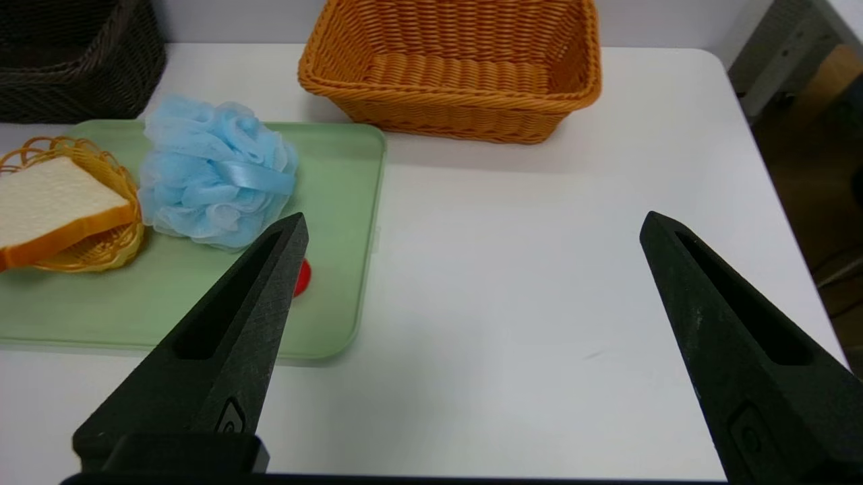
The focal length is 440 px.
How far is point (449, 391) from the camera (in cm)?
35.0
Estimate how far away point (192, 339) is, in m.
0.079
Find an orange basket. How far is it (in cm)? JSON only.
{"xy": [474, 69], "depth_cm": 53.2}
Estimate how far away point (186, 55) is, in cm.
58.3
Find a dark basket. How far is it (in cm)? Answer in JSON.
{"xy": [94, 69], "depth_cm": 43.3}
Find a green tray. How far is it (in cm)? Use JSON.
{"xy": [115, 308], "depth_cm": 39.5}
